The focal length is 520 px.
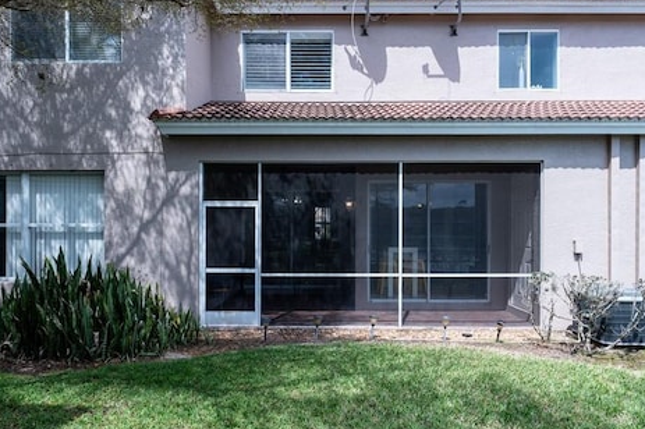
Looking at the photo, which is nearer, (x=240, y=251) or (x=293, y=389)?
(x=293, y=389)

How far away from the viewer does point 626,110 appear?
1024cm

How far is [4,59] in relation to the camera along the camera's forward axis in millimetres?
10586

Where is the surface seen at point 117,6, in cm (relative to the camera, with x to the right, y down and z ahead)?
(-324, -330, 829)

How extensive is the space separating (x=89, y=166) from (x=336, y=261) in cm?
548

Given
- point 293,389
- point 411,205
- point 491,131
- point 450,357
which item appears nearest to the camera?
point 293,389

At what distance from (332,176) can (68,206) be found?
17.9 ft

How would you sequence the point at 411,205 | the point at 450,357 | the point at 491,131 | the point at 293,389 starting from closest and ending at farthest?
the point at 293,389
the point at 450,357
the point at 491,131
the point at 411,205

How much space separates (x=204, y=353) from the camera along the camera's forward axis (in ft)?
27.7

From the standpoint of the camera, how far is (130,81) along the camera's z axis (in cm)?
1043

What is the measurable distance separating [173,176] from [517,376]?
7246 millimetres

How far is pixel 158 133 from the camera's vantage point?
10.4 metres

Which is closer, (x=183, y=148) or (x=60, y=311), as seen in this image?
(x=60, y=311)

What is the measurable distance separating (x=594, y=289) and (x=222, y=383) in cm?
581

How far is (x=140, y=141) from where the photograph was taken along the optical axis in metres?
10.4

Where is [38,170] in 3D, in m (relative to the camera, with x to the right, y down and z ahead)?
(-5.66, -0.89, 10.63)

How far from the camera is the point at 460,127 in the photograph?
981cm

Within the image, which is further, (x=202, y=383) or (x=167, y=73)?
(x=167, y=73)

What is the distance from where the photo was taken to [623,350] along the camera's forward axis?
8.31 meters

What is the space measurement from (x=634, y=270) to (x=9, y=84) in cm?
1302

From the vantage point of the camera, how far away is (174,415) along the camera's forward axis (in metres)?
5.42

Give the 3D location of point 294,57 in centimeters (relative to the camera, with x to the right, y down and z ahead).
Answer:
(-65, -373, 1226)

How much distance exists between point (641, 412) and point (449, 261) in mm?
6514
